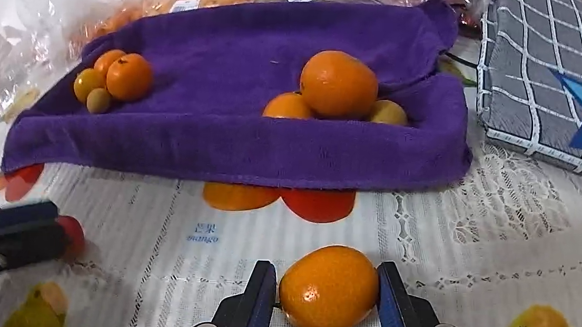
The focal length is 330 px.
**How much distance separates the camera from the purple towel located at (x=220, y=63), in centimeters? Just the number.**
26.6

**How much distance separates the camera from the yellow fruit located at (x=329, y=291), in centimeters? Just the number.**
10.1

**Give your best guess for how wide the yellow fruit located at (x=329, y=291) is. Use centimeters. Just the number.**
3.5

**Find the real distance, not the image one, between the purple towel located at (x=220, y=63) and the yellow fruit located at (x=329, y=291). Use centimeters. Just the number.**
23.9

